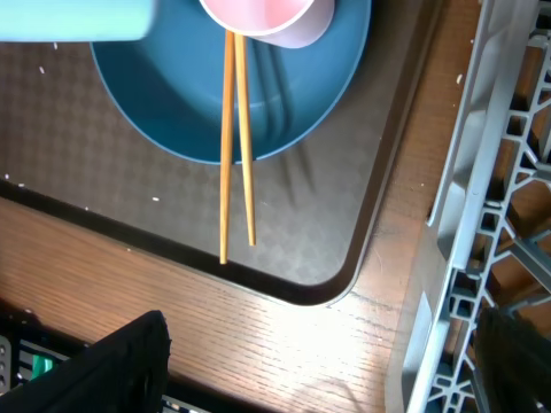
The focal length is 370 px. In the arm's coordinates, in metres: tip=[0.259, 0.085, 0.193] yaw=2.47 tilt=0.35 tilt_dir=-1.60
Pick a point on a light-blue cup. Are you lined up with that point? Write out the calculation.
Light-blue cup: at (1, 21)
Going straight down, the gripper lands at: (370, 212)
Gap right in the image ≈ -0.163 m
Gap up in the image ≈ 0.108 m
Image right, in the arm's axes = (cos(yaw), sin(yaw)) = (cos(2.47), sin(2.47)) = (-0.783, 0.622)
Image up, in the arm's axes = (-sin(yaw), cos(yaw)) = (-0.622, -0.783)
Move = gap right * image right + gap up * image up = -0.163 * (-0.783, 0.622) + 0.108 * (-0.622, -0.783) = (0.060, -0.186) m
Goal = tip + move = (0.259, 0.085) + (0.060, -0.186) = (0.319, -0.101) m
Length of the move = sqrt(0.060^2 + (-0.186)^2) = 0.195 m
Lined up (within 0.02 m)? 0.195 >= 0.02, so no
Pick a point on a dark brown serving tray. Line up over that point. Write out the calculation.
Dark brown serving tray: at (53, 153)
Going straight down, the gripper lands at: (370, 212)
Gap right in the image ≈ -0.297 m
Gap up in the image ≈ 0.045 m
Image right, in the arm's axes = (cos(yaw), sin(yaw)) = (cos(2.47), sin(2.47)) = (-0.783, 0.622)
Image up, in the arm's axes = (-sin(yaw), cos(yaw)) = (-0.622, -0.783)
Move = gap right * image right + gap up * image up = -0.297 * (-0.783, 0.622) + 0.045 * (-0.622, -0.783) = (0.205, -0.220) m
Goal = tip + move = (0.259, 0.085) + (0.205, -0.220) = (0.464, -0.135) m
Length of the move = sqrt(0.205^2 + (-0.220)^2) = 0.301 m
Already lined up (within 0.02 m)? 0.301 >= 0.02, so no
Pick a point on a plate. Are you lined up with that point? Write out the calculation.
Plate: at (160, 70)
Going straight down, the gripper lands at: (370, 212)
Gap right in the image ≈ -0.170 m
Gap up in the image ≈ 0.111 m
Image right, in the arm's axes = (cos(yaw), sin(yaw)) = (cos(2.47), sin(2.47)) = (-0.783, 0.622)
Image up, in the arm's axes = (-sin(yaw), cos(yaw)) = (-0.622, -0.783)
Move = gap right * image right + gap up * image up = -0.170 * (-0.783, 0.622) + 0.111 * (-0.622, -0.783) = (0.064, -0.193) m
Goal = tip + move = (0.259, 0.085) + (0.064, -0.193) = (0.323, -0.108) m
Length of the move = sqrt(0.064^2 + (-0.193)^2) = 0.203 m
Lined up (within 0.02 m)? 0.203 >= 0.02, so no
